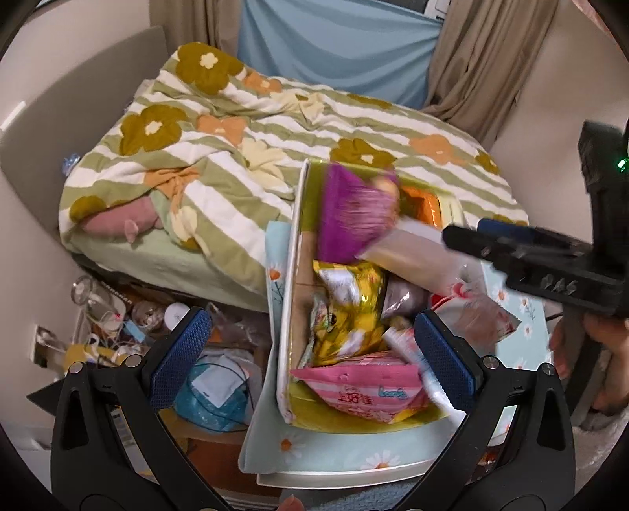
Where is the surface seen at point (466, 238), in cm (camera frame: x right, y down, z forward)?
(10.0, -0.2, 13.6)

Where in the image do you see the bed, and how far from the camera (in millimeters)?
(236, 138), 757 millimeters

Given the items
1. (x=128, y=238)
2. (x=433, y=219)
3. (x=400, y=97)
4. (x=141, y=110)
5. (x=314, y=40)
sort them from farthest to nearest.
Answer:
1. (x=400, y=97)
2. (x=314, y=40)
3. (x=141, y=110)
4. (x=128, y=238)
5. (x=433, y=219)

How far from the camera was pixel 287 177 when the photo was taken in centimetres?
69.4

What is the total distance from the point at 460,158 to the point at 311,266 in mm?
1060

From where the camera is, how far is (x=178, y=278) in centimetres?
63.3

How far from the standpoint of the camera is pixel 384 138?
0.905 metres

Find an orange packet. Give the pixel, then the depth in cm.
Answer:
(423, 204), 28.8 cm

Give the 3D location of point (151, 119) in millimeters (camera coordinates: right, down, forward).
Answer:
(-603, -455, 664)

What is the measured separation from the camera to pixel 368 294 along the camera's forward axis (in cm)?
21.8

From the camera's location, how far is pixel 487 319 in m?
0.153

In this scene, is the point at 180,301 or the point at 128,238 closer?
the point at 128,238

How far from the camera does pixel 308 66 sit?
118.4cm

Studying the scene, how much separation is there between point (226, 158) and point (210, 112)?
38.6 centimetres

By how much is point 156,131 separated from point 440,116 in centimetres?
145.1

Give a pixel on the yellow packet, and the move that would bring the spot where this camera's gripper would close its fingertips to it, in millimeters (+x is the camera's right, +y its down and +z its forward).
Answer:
(350, 311), offset (34, 29, 82)

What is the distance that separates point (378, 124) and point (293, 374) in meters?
1.035

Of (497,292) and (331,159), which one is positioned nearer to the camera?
(497,292)

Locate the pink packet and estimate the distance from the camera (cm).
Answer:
[362, 389], 16.5 cm

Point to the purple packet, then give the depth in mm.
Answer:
[354,212], 255 mm

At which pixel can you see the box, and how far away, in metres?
(293, 244), 0.231 metres

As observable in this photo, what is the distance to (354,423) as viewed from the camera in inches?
6.38

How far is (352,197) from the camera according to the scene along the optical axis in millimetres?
257
